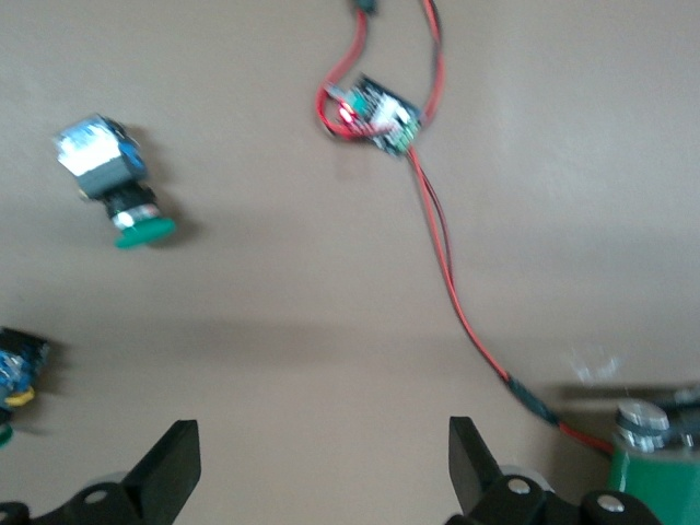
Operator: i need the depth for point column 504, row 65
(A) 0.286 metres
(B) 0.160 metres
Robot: A
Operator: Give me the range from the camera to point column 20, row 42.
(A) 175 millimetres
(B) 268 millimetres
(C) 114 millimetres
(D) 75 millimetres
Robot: B
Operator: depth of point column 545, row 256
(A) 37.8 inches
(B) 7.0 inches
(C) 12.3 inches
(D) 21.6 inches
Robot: C
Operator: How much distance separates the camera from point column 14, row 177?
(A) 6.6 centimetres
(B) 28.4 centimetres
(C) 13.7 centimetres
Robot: B
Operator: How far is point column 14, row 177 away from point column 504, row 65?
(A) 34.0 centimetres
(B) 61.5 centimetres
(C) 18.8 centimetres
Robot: A
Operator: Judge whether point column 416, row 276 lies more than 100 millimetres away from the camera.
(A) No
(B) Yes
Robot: B
